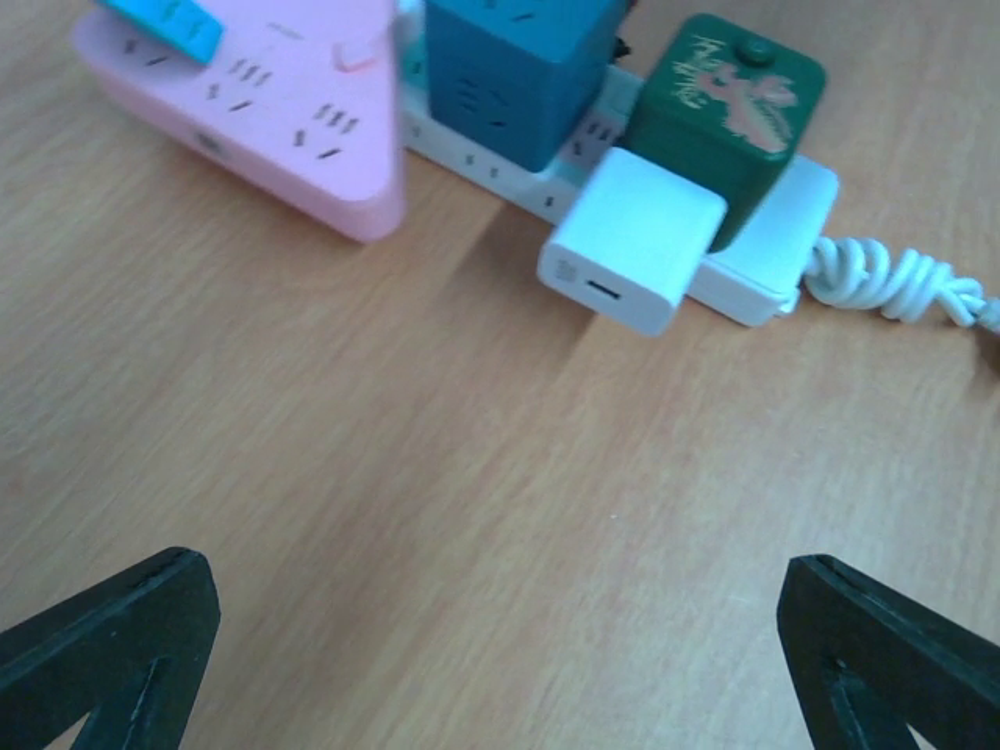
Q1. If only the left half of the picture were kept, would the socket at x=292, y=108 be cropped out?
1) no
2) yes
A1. 1

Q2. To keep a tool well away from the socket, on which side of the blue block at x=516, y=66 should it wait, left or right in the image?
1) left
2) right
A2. 2

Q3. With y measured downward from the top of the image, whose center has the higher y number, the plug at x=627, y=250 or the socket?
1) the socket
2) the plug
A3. 2

